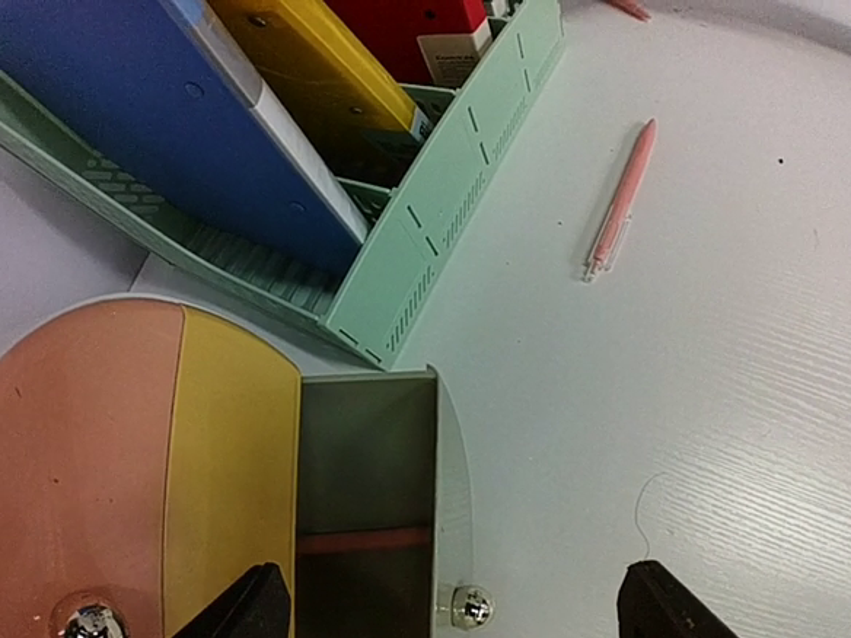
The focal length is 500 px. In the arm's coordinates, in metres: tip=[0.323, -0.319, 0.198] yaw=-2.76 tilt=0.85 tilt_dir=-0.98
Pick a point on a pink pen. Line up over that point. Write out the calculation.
Pink pen: pixel (606, 246)
Where the gripper would land: (532, 553)
Gap right in the image ≈ 0.060 m
Gap up in the image ≈ 0.185 m
Image right, in the arm's axes = (cos(yaw), sin(yaw)) = (cos(-2.76), sin(-2.76)) = (-0.928, -0.372)
Image up, in the arm's axes = (-sin(yaw), cos(yaw)) = (0.372, -0.928)
Move = gap right · image right + gap up · image up = 0.060 · (-0.928, -0.372) + 0.185 · (0.372, -0.928) = (0.013, -0.194) m
Target = tip + move = (0.323, -0.319) + (0.013, -0.194) = (0.336, -0.513) m
Length of the move = √(0.013² + (-0.194)²) = 0.194 m
Lined up to begin with (within 0.02 m)? 0.194 ≥ 0.02, so no
